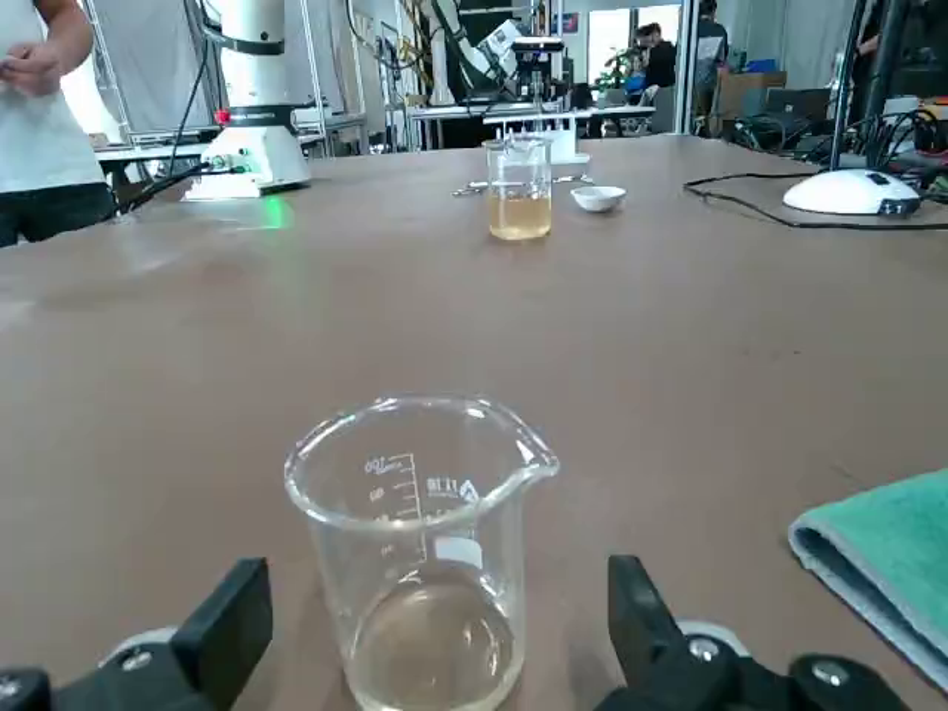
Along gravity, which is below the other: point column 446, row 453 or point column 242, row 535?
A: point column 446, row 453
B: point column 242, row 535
B
